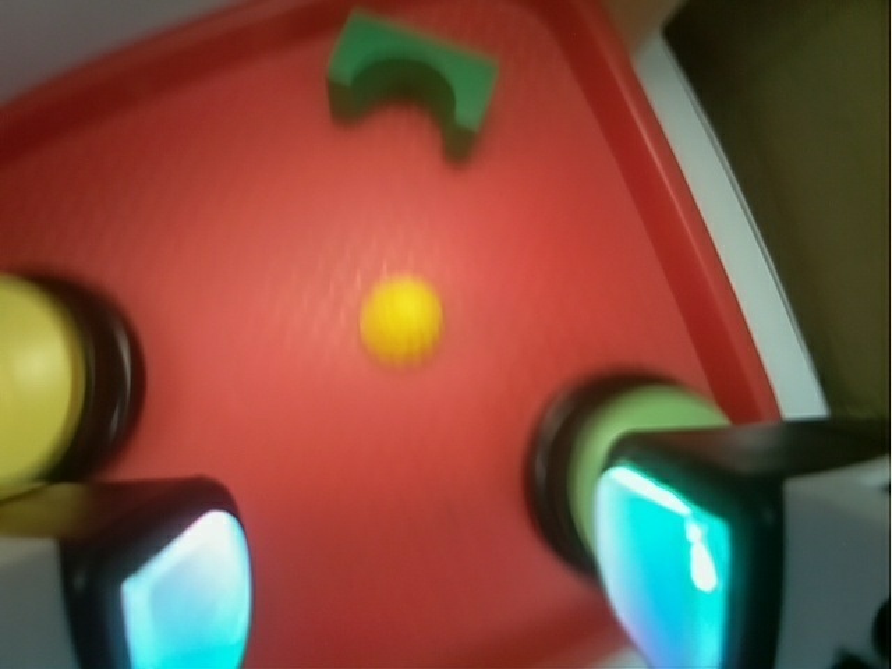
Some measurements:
### How wide must the gripper open to fit around the toy corn (millimeters)? Answer in a sentence.
For the toy corn, the width is 31 millimeters.

### distance from camera to the green block (millimeters)? Answer in a sentence.
The green block lies at roughly 182 millimeters from the camera.

### Please tell me the depth of the toy corn as seen from the camera. Use millimeters. Answer in a sentence.
The picture puts the toy corn at a depth of 161 millimeters.

### Based on this photo, what's the distance between the toy corn at (402,318) and the green block at (407,82) (millimeters)? Answer in a sentence.
The estimated distance from the green block to the toy corn is 98 millimeters.

